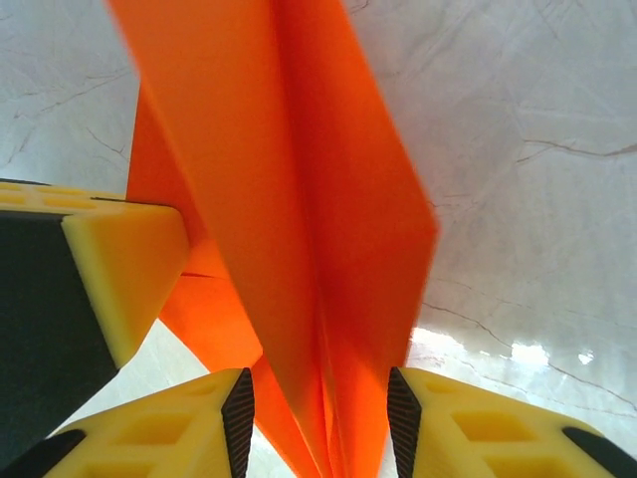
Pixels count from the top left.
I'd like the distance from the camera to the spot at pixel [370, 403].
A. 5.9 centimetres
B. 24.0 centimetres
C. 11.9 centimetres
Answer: C
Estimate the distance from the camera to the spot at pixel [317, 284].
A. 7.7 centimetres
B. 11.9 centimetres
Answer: B
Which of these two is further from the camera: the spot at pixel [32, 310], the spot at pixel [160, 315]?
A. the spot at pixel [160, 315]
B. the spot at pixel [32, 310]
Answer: A
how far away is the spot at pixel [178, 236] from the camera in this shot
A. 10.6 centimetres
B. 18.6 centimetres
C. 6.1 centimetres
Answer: A
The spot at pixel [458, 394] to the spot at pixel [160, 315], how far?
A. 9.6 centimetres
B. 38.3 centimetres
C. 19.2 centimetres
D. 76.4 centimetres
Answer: A
